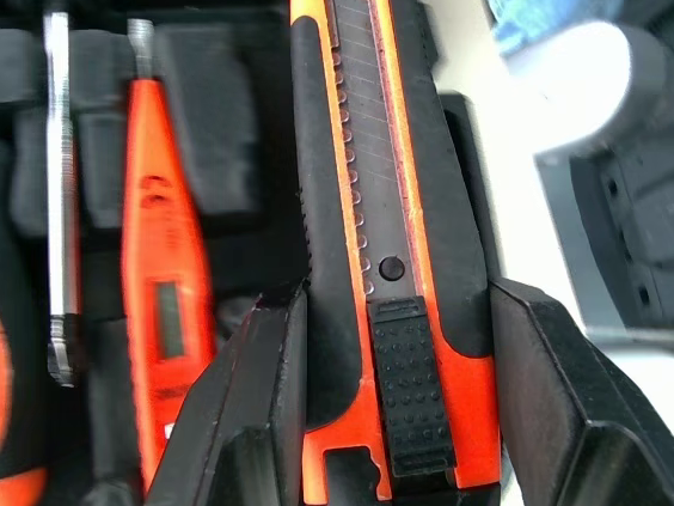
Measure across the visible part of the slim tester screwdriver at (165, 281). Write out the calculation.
True span ≈ 1.9 cm
Endpoints: (121, 286), (209, 278)
Apparent span = √((209 − 121)² + (286 − 278)²) = 88 px
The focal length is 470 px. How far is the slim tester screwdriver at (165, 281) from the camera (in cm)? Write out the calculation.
Depth = focal length × true span ÷ apparent span = 470 × 1.9 ÷ 88 = 10.1 cm
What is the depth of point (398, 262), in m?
0.094
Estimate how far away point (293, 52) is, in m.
0.107
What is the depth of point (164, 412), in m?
0.094
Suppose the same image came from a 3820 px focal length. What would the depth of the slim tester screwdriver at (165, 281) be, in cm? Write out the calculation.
Depth = focal length × true span ÷ apparent span = 3820 × 1.9 ÷ 88 = 82.5 cm
